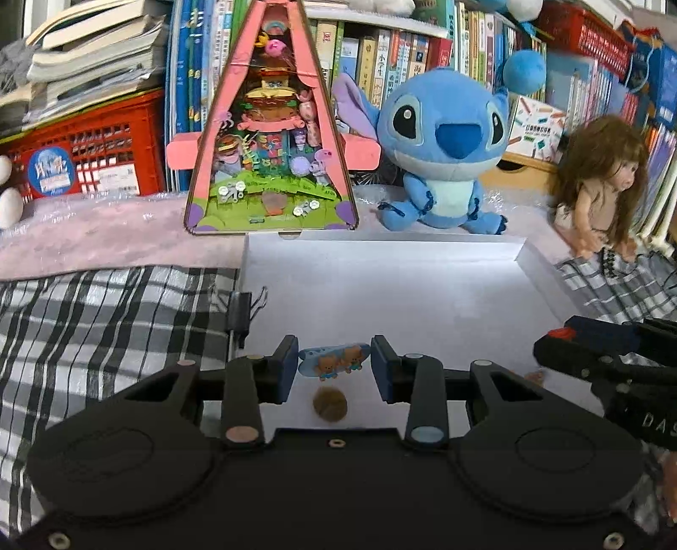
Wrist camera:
Is it the case that the surface at 157,158 is closer to the camera than the white box seen at 381,254?
=> no
Report the depth value at the surface at 582,127. Answer in inches. Roughly is fine.
=> 14
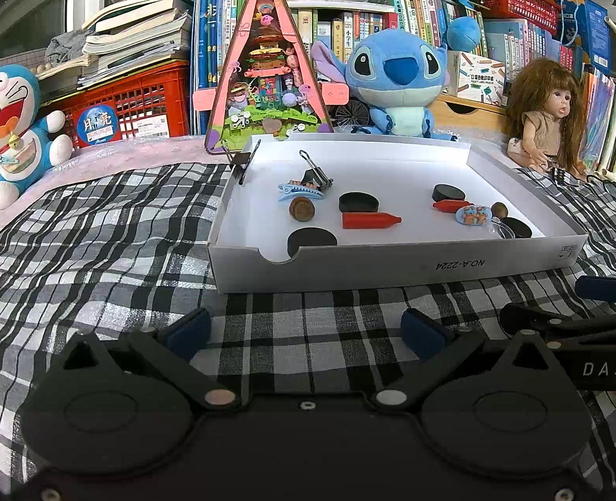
Is it the case that the surface at 116,225 is closer to the camera than the white tray seen at 388,265?
=> no
Report the depth value at the surface at 79,141. Answer in inches. Roughly is fine.
=> 16
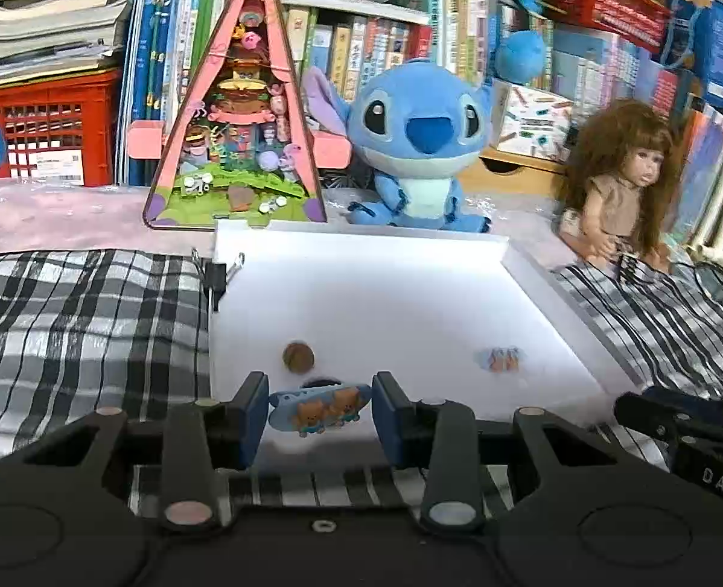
Is it the case that the surface at 261,263 is closer to the camera than the brown disc seen at 298,356?
=> no
Report the depth value at the white tray seen at 555,292. Answer in inches. Roughly is fine.
=> 16
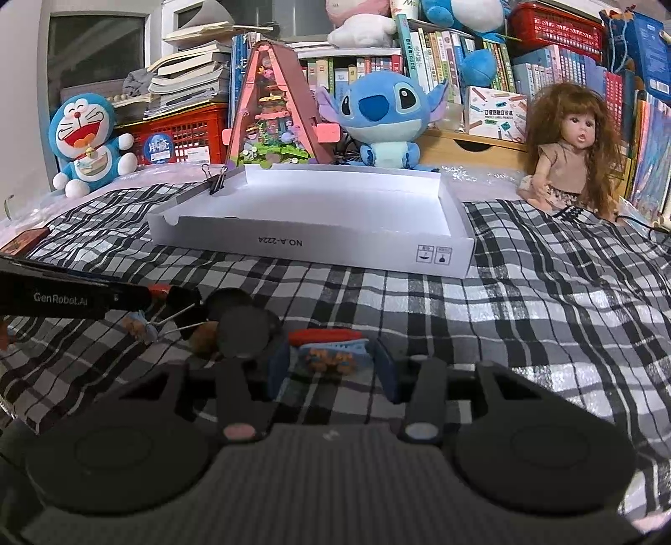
Is it the case that the surface at 478,133 is closer to the camera than the brown-haired doll seen at 575,146?
=> no
Report the depth value at the blue plush seen at 388,114. Answer in inches. Roughly is fine.
=> 16
